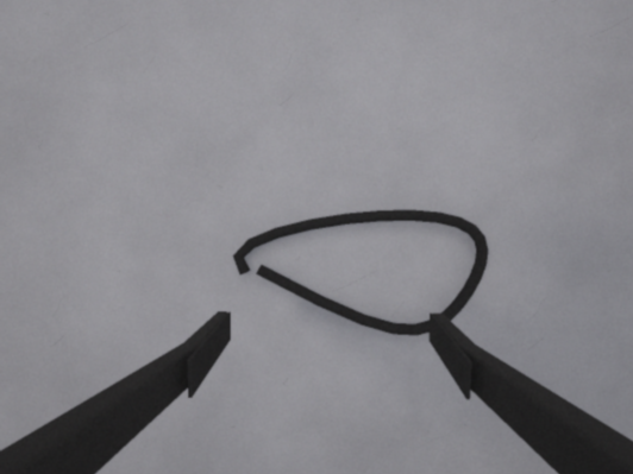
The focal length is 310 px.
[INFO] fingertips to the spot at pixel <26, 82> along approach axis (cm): 5.0
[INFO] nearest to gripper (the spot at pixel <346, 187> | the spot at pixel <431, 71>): spot at pixel <346, 187>
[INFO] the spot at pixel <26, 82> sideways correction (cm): left 16.5
